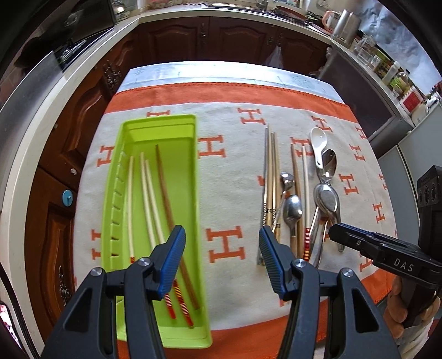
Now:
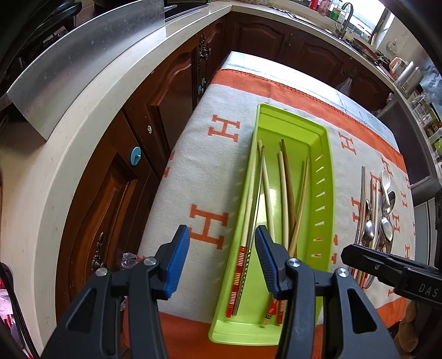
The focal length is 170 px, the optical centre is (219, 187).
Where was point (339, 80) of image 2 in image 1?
[268, 52]
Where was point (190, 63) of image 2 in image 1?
[101, 94]
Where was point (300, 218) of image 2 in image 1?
[178, 220]
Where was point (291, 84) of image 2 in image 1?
[182, 79]
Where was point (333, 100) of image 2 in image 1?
[236, 76]
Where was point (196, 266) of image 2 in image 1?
hidden
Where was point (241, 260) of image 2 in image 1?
hidden
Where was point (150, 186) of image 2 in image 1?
hidden
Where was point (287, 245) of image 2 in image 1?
hidden
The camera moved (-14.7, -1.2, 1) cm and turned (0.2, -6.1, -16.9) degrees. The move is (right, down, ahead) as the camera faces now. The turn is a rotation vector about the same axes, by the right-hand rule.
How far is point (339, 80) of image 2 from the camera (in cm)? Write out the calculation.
Match in image 1: (268, 52)
Lens distortion: too large to triangulate
Estimated depth ≈ 66.9 cm
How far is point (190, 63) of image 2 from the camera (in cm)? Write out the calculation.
Match in image 1: (101, 94)
Lens distortion: too large to triangulate
Estimated depth ≈ 41.0 cm
